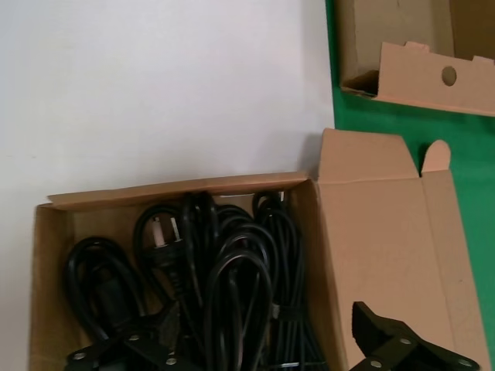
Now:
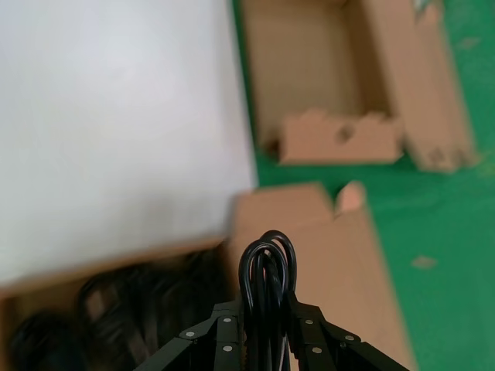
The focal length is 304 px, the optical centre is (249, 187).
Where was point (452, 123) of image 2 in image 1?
out of view
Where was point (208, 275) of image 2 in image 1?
[282, 219]
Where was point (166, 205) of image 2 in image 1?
[235, 136]
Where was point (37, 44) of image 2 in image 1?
out of view
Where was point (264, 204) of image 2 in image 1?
[350, 146]
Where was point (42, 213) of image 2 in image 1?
[99, 127]
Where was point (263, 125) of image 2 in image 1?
[351, 57]
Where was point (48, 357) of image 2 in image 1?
[101, 286]
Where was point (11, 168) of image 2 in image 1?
[69, 72]
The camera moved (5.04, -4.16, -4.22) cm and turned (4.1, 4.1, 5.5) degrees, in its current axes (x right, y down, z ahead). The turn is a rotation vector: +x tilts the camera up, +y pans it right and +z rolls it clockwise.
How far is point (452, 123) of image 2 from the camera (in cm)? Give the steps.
Same point in image 1: out of view, so can't triangulate
Depth by eye ~ 50.7 cm
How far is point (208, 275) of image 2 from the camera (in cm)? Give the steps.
Same point in image 1: (282, 219)
Lens distortion: small
Corrected for the turn = (282, 219) rotated by (-4.1, -4.1, -5.5) degrees = (264, 239)
Parallax in x = 264 - 208 = 56 px
Pixels from centre = 264 - 249 = 15 px
Depth = (focal length * move right - pixels from centre * move ahead) / parallax = (304 * 5.04 - 15 * (-4.22)) / 56 = (1532.16 - (-63.3)) / 56 = 1595.46 / 56 = 28.5 cm
